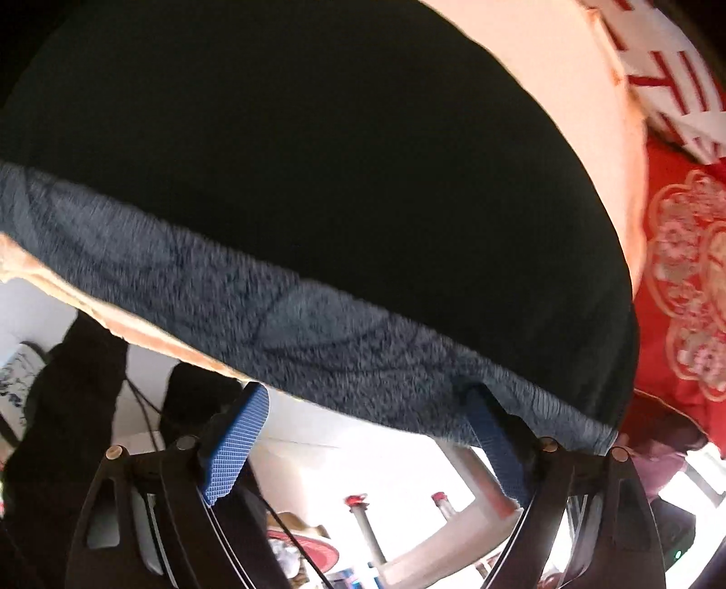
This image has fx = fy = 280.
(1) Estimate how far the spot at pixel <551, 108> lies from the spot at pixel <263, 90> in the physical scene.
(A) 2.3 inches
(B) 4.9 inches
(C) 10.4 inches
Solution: C
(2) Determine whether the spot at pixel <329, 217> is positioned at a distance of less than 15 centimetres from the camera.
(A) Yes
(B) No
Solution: A
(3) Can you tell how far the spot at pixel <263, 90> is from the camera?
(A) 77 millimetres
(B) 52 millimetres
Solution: A
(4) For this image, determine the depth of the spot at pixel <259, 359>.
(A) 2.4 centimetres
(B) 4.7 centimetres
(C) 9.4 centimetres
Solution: C
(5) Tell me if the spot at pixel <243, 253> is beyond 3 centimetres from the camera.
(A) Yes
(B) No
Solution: A
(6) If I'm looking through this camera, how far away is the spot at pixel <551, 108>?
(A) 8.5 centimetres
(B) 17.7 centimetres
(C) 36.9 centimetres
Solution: B
